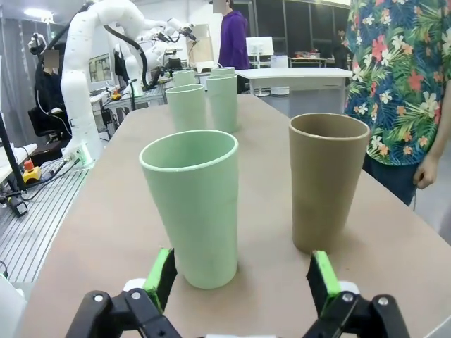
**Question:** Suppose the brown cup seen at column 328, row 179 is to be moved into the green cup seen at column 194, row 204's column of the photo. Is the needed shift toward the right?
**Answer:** No

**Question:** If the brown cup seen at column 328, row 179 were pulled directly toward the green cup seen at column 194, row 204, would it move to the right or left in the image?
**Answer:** Left

